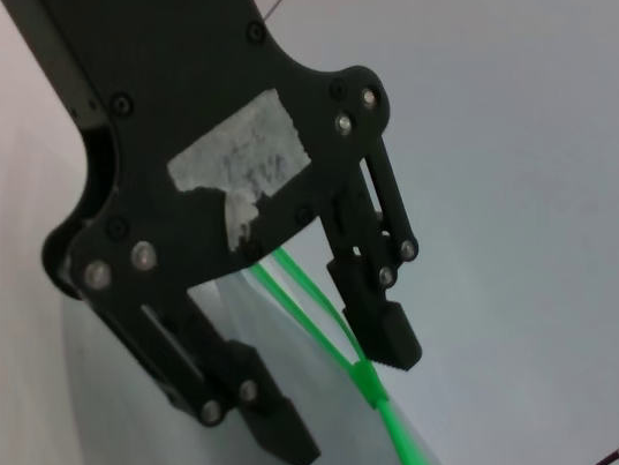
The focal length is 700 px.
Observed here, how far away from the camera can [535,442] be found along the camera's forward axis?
0.437m

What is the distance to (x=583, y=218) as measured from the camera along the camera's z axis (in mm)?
443

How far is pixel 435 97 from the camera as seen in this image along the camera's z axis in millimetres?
527

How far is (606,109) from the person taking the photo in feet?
1.469

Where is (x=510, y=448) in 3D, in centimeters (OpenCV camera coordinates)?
(12.8, 13.8, 44.7)

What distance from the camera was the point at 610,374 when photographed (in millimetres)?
415

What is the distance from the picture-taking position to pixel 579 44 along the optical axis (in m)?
0.468

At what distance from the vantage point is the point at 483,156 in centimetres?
49.3

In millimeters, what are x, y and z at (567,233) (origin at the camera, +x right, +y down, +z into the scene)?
(165, 1, 448)

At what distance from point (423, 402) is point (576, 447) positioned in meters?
0.108

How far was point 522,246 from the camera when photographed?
464 millimetres

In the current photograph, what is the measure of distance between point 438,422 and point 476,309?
8.3cm

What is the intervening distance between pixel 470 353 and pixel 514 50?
0.214 m

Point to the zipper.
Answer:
(395,442)

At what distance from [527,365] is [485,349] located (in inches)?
1.18
